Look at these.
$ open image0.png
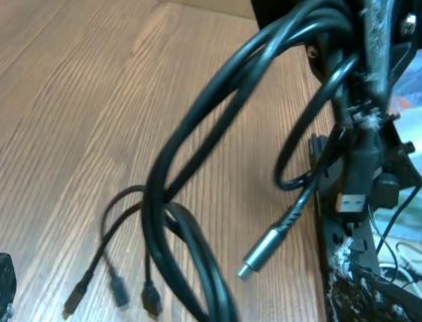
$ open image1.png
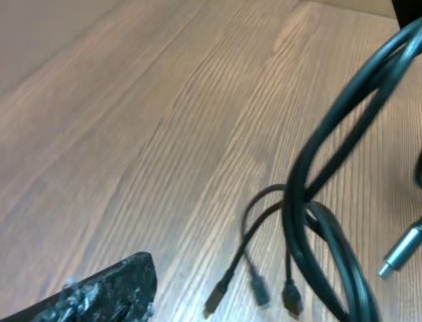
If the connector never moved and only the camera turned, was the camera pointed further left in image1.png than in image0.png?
yes
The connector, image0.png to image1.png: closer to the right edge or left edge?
right edge
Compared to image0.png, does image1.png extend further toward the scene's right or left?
left
